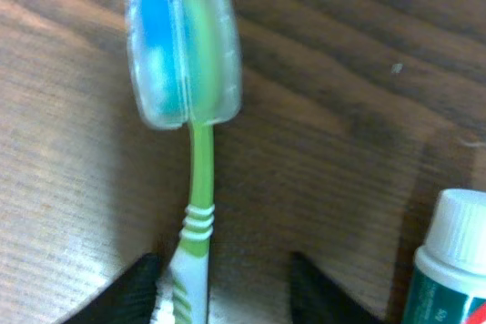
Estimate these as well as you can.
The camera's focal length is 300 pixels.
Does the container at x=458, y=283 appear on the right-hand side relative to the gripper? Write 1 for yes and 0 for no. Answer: 1
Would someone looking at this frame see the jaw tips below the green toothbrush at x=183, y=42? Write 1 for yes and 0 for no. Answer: 1
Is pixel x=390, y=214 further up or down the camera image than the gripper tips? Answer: up
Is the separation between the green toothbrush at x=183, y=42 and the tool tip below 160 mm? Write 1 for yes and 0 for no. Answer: 1
